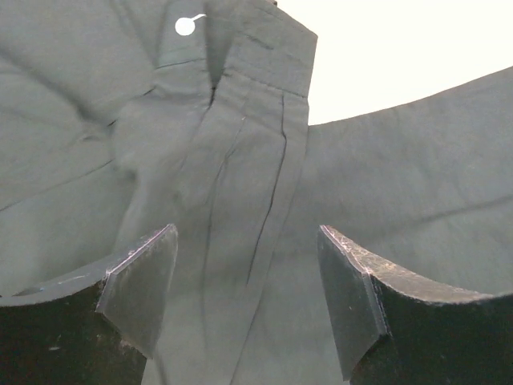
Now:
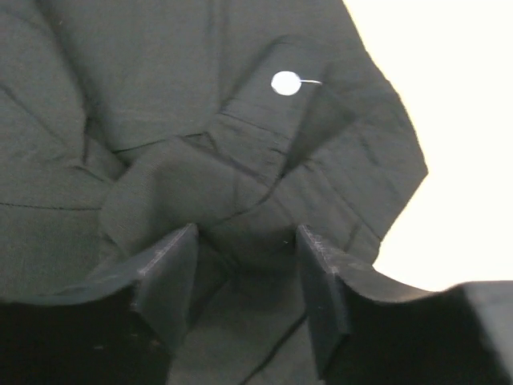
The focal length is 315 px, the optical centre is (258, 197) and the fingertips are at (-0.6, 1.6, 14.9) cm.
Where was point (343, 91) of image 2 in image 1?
[227, 14]
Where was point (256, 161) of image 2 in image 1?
[193, 85]
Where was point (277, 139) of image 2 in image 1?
[197, 63]
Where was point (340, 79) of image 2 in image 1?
[219, 8]
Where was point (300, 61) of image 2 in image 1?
[186, 7]
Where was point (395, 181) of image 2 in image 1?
[292, 52]
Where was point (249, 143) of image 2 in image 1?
[183, 75]
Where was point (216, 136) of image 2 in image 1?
[162, 83]
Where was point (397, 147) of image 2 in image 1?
[278, 28]
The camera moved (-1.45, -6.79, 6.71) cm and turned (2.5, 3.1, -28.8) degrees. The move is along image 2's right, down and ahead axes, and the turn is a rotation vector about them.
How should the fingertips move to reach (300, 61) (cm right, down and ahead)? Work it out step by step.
Same point in image 1: (186, 7)
Lens distortion: small
Corrected for the turn = (186, 7) rotated by (-2.5, -3.1, 28.8) degrees = (266, 9)
Shift in y = 9 − 61 = -52 px
Pixels from centre = 9 − 197 = -188 px
Depth = (focal length × move down − pixels from centre × move ahead) / shift = (315 × (-6.79) − (-188) × 6.71) / (-52) = (-2138.85 − (-1261.48)) / (-52) = -877.37 / (-52) = 16.9 cm
Right of the camera = (x − centre x) × depth / focal length = (300 − 258) × 16.9 / 315 = 2.3 cm
Down from the camera = (y − centre y) × depth / focal length = (61 − 197) × 16.9 / 315 = -7.3 cm
Offset = (right, down, depth) − fingertips = (2.3, -7.3, 16.9) − (-0.6, 1.6, 14.9) = (2.9, -8.9, 2.0) cm
Would the fingertips close on that exact spot? no
